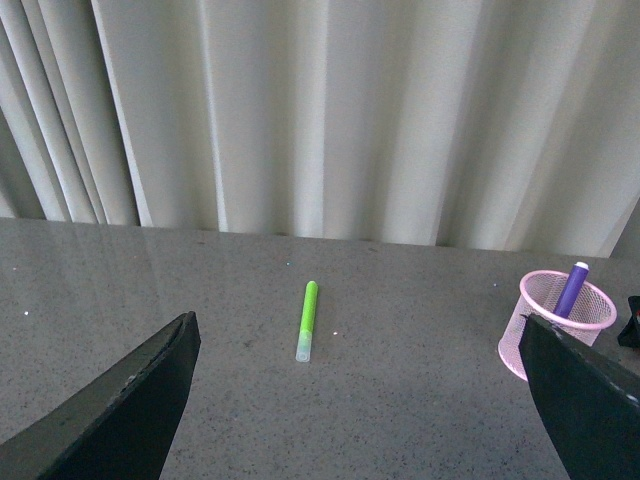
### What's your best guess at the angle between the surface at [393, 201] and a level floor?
86°.

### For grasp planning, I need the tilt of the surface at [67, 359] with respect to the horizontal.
0°.

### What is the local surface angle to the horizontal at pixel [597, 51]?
84°.

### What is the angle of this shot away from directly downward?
60°.

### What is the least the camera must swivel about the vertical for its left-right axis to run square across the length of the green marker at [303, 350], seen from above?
2°.

